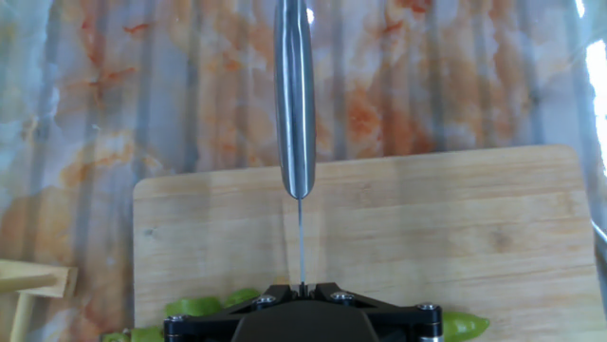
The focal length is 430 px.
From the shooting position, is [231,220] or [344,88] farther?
[344,88]

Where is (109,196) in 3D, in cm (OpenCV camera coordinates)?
(-15.6, 1.5, 33.8)

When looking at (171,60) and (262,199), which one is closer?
(262,199)

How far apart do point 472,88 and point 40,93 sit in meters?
0.36

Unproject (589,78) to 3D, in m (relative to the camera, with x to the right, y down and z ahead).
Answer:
(0.237, -0.083, 0.360)

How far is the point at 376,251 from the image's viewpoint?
0.32m

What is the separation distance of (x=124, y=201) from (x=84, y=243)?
43 millimetres

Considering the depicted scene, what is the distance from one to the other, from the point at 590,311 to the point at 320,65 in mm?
277

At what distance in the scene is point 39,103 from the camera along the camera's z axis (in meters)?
0.35

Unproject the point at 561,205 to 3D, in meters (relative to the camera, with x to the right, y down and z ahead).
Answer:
(0.191, 0.021, 0.323)

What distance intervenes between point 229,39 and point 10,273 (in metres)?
0.25

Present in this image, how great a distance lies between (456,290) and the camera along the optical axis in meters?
0.31

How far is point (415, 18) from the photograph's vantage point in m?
0.37

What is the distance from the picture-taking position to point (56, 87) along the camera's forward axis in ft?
1.17

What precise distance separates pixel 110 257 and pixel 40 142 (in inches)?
4.40

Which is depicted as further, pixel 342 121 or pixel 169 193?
pixel 342 121

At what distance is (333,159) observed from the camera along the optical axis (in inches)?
13.62

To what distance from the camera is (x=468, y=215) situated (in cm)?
32.1

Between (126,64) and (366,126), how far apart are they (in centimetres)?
20.7

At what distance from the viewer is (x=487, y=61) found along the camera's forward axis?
0.36m

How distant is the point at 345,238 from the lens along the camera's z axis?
0.32 metres
